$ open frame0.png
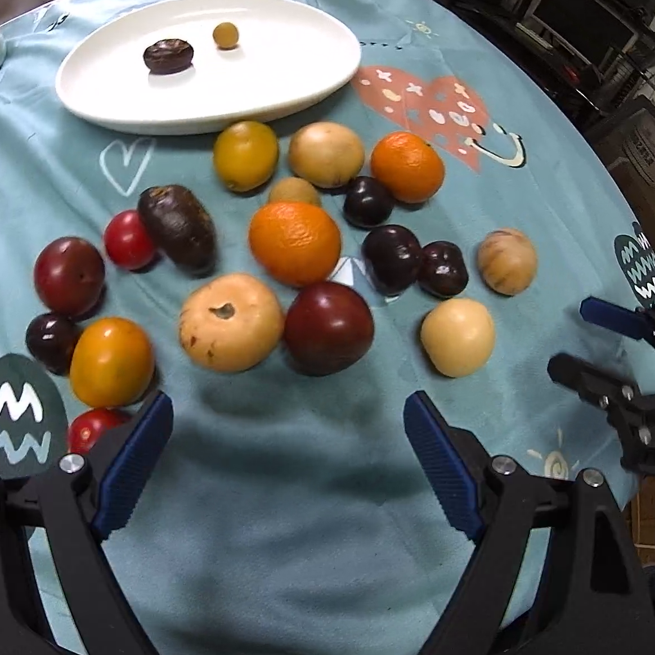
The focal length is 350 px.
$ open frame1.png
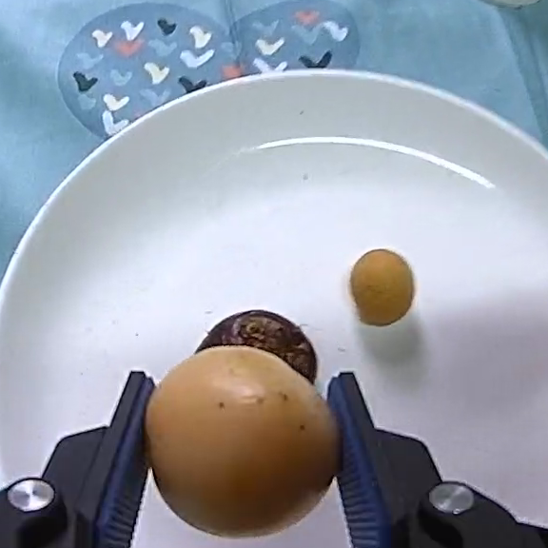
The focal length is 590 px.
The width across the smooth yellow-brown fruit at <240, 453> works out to 3 cm.
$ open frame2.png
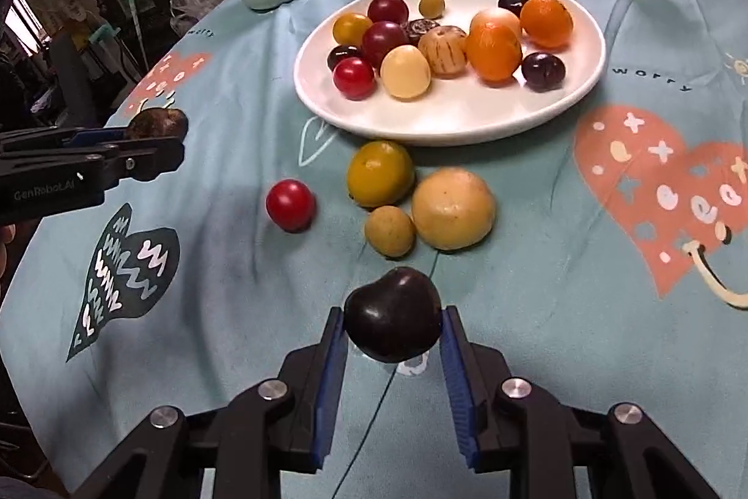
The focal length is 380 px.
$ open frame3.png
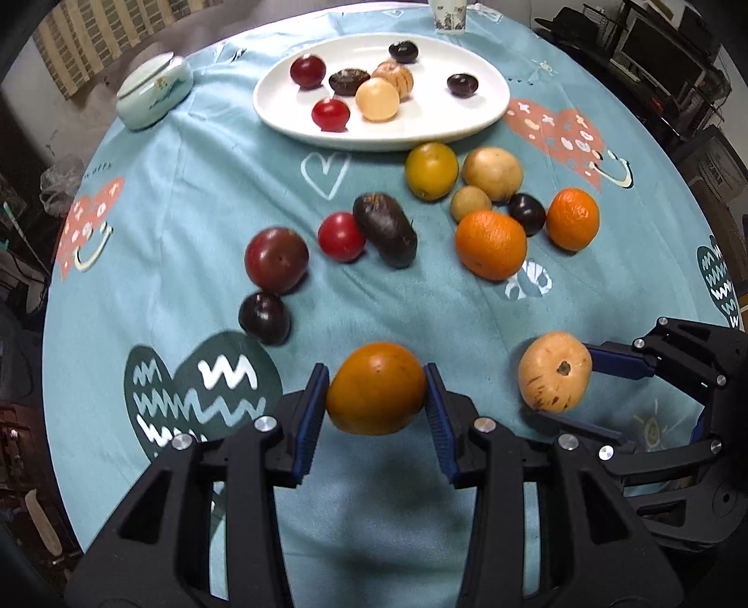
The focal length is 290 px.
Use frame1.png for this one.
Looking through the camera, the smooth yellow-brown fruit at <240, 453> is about 9 cm away.
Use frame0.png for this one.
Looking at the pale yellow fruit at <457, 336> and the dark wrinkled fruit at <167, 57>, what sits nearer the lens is the pale yellow fruit.
